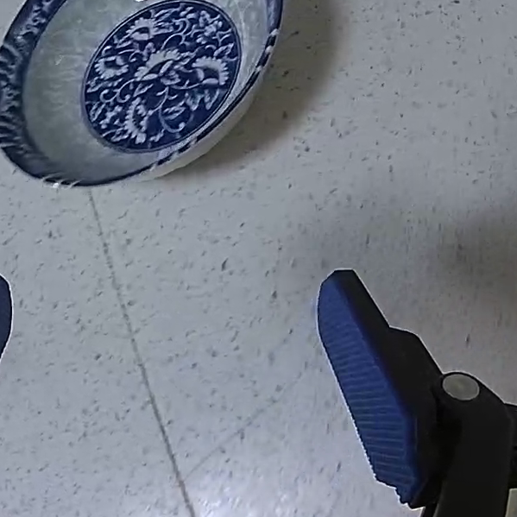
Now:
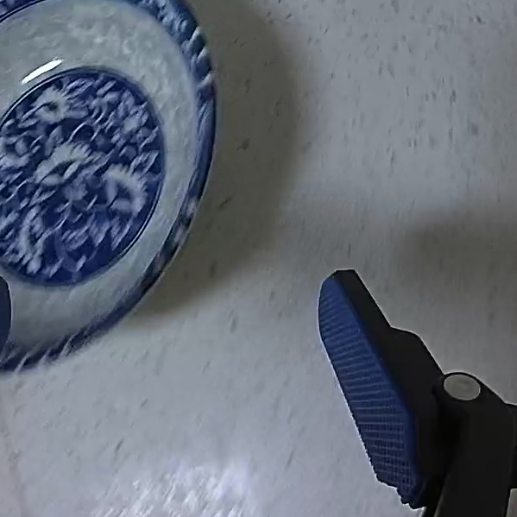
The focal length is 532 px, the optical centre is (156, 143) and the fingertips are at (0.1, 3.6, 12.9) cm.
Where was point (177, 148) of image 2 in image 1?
[250, 34]
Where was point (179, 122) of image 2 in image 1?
[249, 17]
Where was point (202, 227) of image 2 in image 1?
[272, 87]
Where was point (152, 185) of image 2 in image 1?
[232, 63]
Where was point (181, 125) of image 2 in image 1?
[251, 18]
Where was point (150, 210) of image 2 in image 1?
[233, 79]
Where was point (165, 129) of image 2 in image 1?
[237, 26]
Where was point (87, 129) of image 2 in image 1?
[176, 38]
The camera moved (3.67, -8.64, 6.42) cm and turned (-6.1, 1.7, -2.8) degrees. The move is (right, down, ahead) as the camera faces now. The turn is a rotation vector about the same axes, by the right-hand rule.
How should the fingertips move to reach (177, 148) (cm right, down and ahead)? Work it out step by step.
Same point in image 1: (250, 34)
Lens distortion: small
With the camera's turn undone = (250, 34) rotated by (6.1, -1.7, 2.8) degrees = (243, -21)
Shift in y = -21 − 148 = -169 px
Pixels from centre = -21 − 143 = -164 px
Depth = (focal length × move down − pixels from centre × move ahead) / shift = (532 × (-8.64) − (-164) × 6.42) / (-169) = (-4596.48 − (-1052.88)) / (-169) = -3543.6 / (-169) = 21.0 cm
Right of the camera = (x − centre x) × depth / focal length = (177 − 156) × 21.0 / 532 = 0.8 cm
Down from the camera = (y − centre y) × depth / focal length = (148 − 143) × 21.0 / 532 = 0.2 cm
Offset = (right, down, depth) − fingertips = (0.8, 0.2, 21.0) − (0.1, 3.6, 12.9) = (0.7, -3.4, 8.1) cm
Between the fingers? no
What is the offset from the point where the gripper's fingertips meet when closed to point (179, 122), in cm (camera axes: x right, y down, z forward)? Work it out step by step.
Same point in image 1: (249, 17)
Lens distortion: small
With the camera's turn undone = (249, 17) rotated by (6.1, -1.7, 2.8) degrees = (243, -39)
Shift in y = -39 − 122 = -161 px
Pixels from centre = -39 − 143 = -182 px
Depth = (focal length × move down − pixels from centre × move ahead) / shift = (532 × (-8.64) − (-182) × 6.42) / (-161) = (-4596.48 − (-1168.44)) / (-161) = -3428.04 / (-161) = 21.3 cm
Right of the camera = (x − centre x) × depth / focal length = (179 − 156) × 21.3 / 532 = 0.9 cm
Down from the camera = (y − centre y) × depth / focal length = (122 − 143) × 21.3 / 532 = -0.8 cm
Offset = (right, down, depth) − fingertips = (0.9, -0.8, 21.3) − (0.1, 3.6, 12.9) = (0.8, -4.4, 8.4) cm
Between the fingers? no
